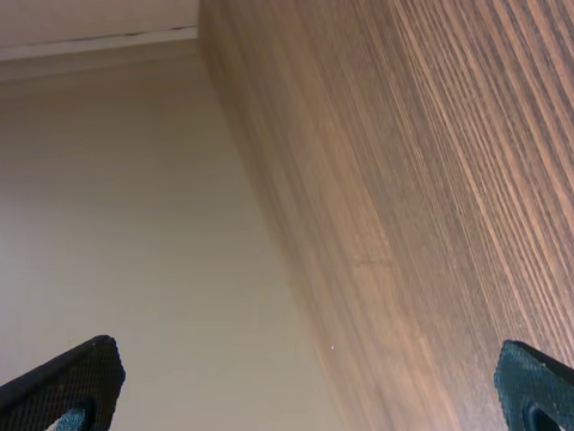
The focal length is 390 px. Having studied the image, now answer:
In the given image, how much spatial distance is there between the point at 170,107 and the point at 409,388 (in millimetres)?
583

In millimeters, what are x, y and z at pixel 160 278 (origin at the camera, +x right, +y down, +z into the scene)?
(-204, 102, 643)

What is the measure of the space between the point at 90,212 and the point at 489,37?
613mm

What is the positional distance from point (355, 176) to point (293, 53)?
145 millimetres

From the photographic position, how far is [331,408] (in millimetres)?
679

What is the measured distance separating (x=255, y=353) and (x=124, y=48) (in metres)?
0.58

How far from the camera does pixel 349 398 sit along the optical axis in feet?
1.98

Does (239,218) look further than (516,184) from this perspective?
Yes

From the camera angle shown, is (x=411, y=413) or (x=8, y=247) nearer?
(x=411, y=413)

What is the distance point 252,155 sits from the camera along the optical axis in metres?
0.66

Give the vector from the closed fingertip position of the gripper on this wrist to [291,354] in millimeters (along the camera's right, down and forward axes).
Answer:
(3, 208, 582)

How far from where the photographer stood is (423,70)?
23.9 centimetres

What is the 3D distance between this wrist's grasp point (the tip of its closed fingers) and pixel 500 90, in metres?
0.18

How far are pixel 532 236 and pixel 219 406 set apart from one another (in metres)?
0.57

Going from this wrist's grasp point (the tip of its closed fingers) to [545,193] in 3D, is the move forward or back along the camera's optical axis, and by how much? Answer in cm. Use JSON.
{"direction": "forward", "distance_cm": 9.5}

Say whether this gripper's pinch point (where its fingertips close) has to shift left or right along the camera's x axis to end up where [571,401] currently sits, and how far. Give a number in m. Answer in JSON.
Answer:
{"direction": "right", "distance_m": 0.046}

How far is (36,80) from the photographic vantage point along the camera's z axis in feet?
2.13

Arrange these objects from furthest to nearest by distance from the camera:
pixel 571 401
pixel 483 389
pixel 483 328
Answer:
1. pixel 483 389
2. pixel 483 328
3. pixel 571 401

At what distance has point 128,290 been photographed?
626 mm

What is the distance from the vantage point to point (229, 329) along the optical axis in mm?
656

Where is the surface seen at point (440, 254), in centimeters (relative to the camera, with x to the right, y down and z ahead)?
(11.5, 2.9, 28.4)

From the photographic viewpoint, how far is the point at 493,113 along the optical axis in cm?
20.3

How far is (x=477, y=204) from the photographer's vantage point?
0.23 m

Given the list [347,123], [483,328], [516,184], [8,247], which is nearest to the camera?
[516,184]

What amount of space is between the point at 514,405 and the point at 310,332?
2.034 ft

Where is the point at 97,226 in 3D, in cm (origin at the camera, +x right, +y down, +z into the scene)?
(-30.0, 1.8, 63.2)
